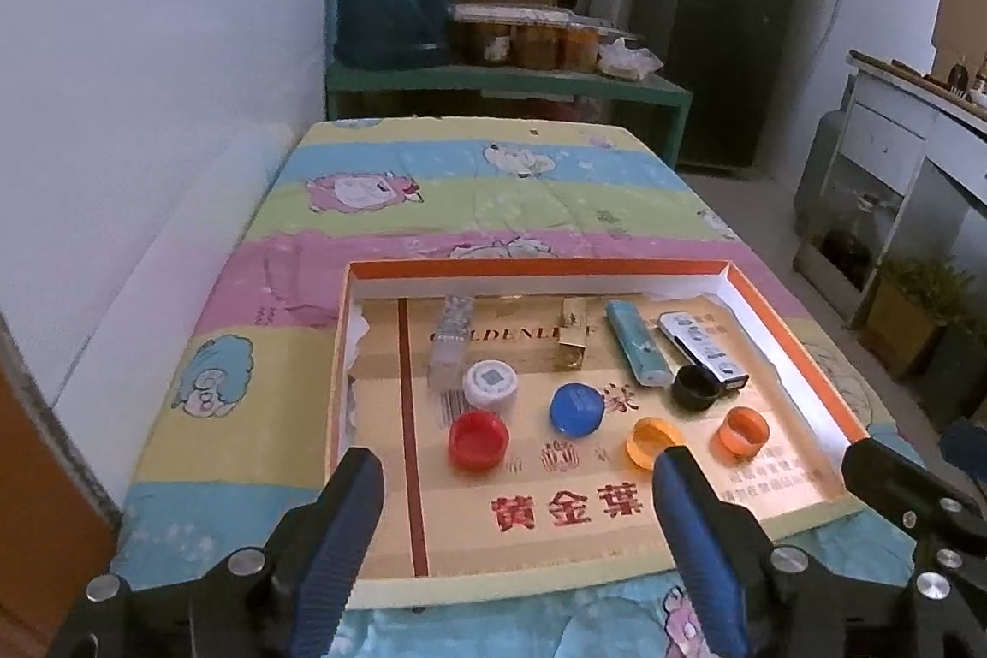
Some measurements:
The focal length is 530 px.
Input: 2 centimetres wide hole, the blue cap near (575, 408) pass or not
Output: Nope
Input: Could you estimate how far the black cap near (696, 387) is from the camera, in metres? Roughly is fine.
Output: The depth is 0.32 metres.
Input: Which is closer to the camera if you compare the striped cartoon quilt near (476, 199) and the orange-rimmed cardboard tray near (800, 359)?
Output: The orange-rimmed cardboard tray, it seems.
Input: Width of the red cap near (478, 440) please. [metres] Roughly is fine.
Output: 0.03 metres wide.
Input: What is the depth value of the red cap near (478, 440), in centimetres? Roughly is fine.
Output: Depth: 26 centimetres.
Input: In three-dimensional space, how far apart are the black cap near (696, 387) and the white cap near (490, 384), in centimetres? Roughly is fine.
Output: It comes to 13 centimetres.
